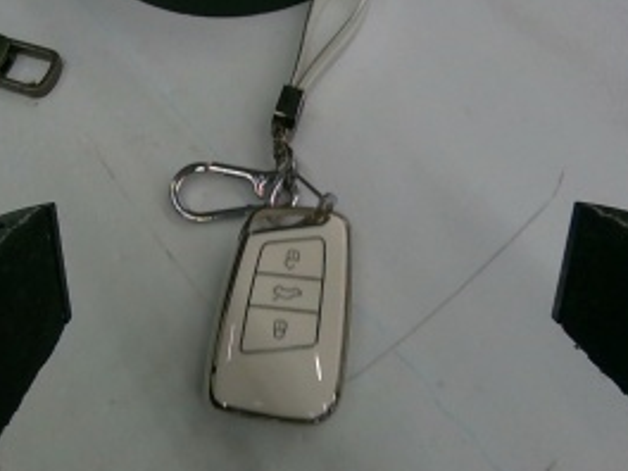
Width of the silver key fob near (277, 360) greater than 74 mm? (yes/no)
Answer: no
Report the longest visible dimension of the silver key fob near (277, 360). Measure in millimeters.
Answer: Judging from the image, the silver key fob near (277, 360) is about 65 mm long.
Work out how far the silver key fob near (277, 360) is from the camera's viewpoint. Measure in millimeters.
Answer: By my estimate, the silver key fob near (277, 360) is 151 mm from the camera.
